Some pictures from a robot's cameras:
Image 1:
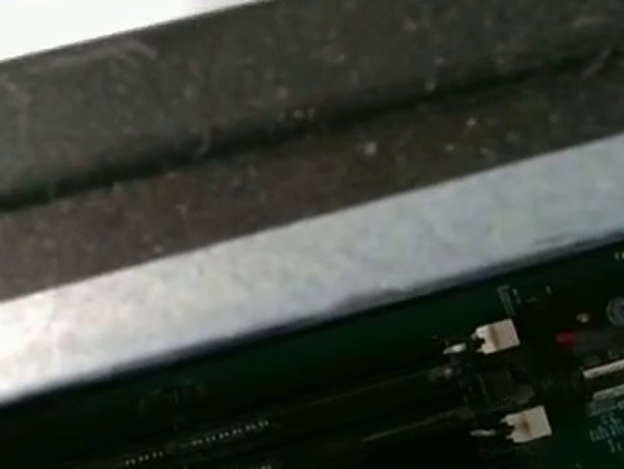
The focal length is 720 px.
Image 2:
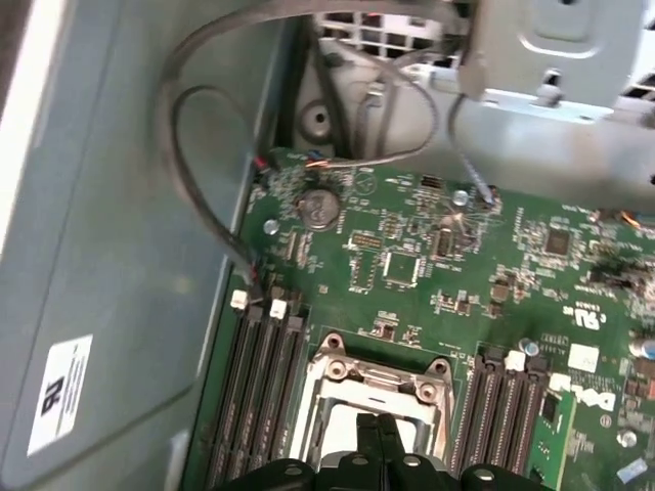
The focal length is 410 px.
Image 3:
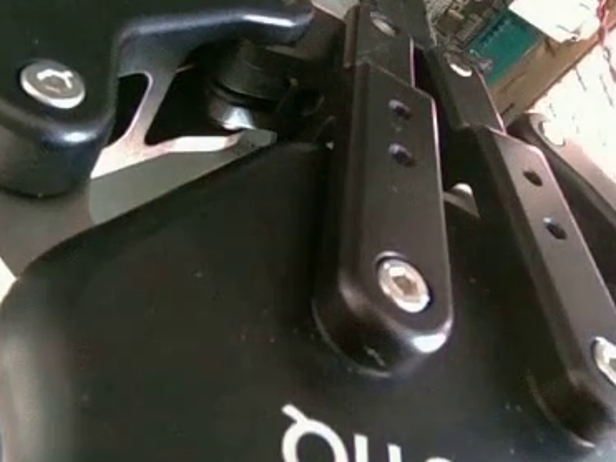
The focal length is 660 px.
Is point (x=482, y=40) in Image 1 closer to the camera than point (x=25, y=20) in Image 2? Yes
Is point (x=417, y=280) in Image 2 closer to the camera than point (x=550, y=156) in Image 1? No
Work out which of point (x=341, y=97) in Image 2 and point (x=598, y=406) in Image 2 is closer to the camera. Point (x=598, y=406) in Image 2
